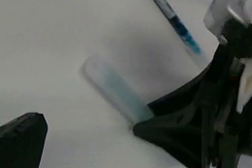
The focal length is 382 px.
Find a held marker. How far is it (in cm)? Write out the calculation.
Pixel: (110, 88)
Endpoints: (107, 100), (125, 81)
Size in pixels = √((125 − 107)² + (100 − 81)²) = 26 px
Real size ≈ 2.6 cm
Distance = focal length × real size / size in pixels = 382 × 2.6 / 26 = 38.2 cm
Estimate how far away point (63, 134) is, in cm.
32.4
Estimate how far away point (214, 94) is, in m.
0.268
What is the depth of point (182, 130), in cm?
31.6
